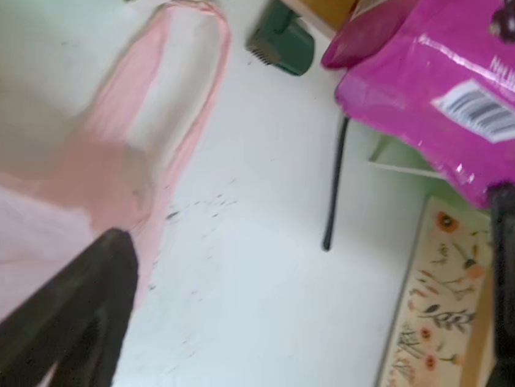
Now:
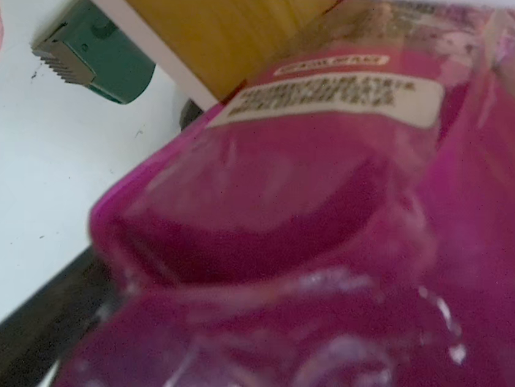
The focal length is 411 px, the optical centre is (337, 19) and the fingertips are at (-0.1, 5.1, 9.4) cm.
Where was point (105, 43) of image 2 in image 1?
[282, 36]
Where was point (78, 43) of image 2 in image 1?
[268, 38]
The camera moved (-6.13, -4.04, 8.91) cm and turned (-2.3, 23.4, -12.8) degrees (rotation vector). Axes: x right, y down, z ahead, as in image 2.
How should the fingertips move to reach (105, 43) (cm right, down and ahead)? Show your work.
In image 1: (282, 36)
Lens distortion: small
With the camera's turn undone = (282, 36) rotated by (2.3, -23.4, 12.8) degrees = (90, -15)
Shift in y = -15 − 43 = -58 px
Pixels from centre = -15 − 19 = -34 px
Depth = (focal length × move down − pixels from centre × move ahead) ÷ shift = (411 × (-4.04) − (-34) × 8.91) ÷ (-58) = (-1660.44 − (-302.94)) ÷ (-58) = -1357.5 ÷ (-58) = 23.4 cm
Right of the camera = (x − centre x) × depth ÷ focal length = (105 − 337) × 23.4 ÷ 411 = -13.2 cm
Down from the camera = (y − centre y) × depth ÷ focal length = (43 − 19) × 23.4 ÷ 411 = 1.4 cm
From the fingertips = (right, down, depth) − fingertips = (-13.2, 1.4, 23.4) − (-0.1, 5.1, 9.4) = (-13.1, -3.7, 14.0) cm
Would the fingertips close on that exact spot? no
